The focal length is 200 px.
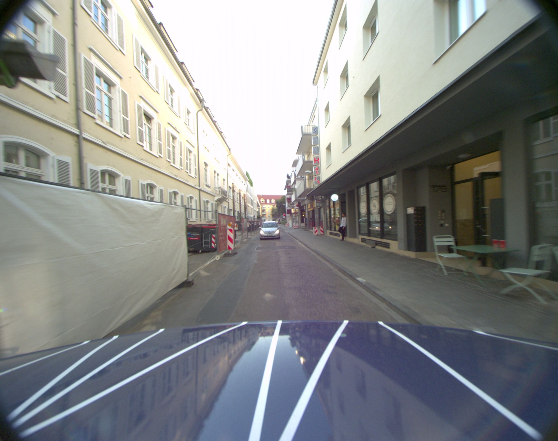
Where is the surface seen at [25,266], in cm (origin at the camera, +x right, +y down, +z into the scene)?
(-209, 36, 161)

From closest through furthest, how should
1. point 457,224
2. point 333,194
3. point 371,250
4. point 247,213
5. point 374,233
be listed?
point 457,224 → point 371,250 → point 374,233 → point 333,194 → point 247,213

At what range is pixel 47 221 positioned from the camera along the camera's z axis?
5.93 feet

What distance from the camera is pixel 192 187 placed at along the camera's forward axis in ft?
56.4

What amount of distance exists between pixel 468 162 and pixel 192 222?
17176mm

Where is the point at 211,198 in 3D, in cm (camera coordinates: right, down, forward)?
(-781, -272, 2244)

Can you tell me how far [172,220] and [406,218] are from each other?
24.0 feet

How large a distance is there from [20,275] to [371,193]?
38.6 feet

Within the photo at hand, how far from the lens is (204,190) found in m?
19.6

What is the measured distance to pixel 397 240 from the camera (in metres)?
7.49

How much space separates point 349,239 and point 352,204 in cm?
215

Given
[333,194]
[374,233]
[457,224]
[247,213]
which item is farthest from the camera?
[247,213]

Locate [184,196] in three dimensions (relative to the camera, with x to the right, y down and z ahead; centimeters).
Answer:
(-761, -206, 1565)

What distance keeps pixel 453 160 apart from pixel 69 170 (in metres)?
12.1

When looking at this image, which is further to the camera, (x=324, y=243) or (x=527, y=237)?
(x=324, y=243)

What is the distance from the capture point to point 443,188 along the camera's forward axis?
644 centimetres

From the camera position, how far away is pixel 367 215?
975 centimetres

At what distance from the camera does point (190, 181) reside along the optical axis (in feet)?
55.1

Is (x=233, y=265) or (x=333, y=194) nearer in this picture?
(x=233, y=265)

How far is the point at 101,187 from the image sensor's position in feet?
27.0

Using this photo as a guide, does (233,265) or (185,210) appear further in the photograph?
(185,210)

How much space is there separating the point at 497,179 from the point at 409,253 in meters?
3.18

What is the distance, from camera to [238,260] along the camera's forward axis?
867 centimetres
